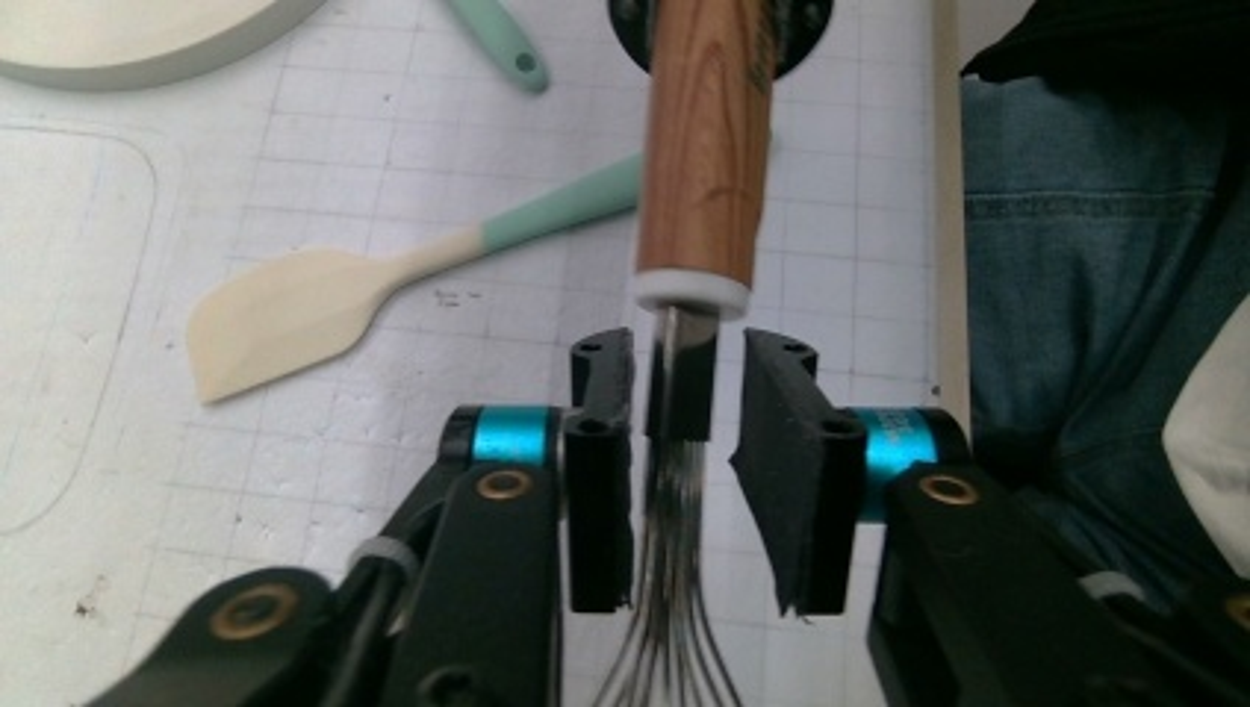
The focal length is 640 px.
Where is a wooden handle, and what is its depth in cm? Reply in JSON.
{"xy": [714, 48], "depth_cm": 10.3}
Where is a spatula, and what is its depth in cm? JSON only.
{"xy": [284, 316], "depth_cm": 21.5}
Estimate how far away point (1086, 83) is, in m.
0.309
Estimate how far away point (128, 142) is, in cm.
23.5
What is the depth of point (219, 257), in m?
0.222
